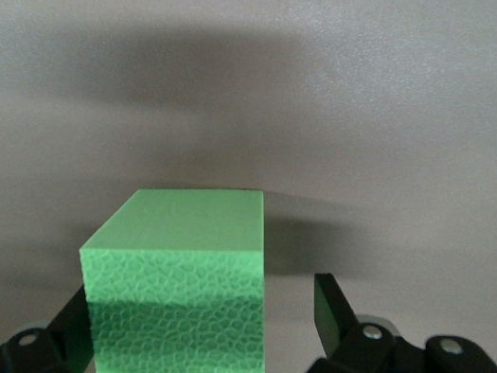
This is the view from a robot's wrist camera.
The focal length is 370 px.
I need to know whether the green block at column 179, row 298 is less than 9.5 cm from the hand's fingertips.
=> Yes
